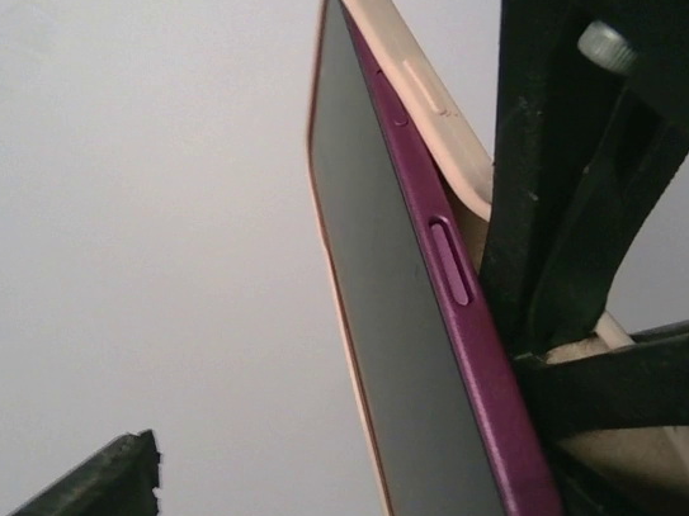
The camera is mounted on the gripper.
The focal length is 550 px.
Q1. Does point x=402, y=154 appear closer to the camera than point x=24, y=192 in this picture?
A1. yep

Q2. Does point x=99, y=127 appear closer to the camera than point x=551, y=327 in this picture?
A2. nope

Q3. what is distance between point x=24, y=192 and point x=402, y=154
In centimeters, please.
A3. Straight line: 42.5 cm.

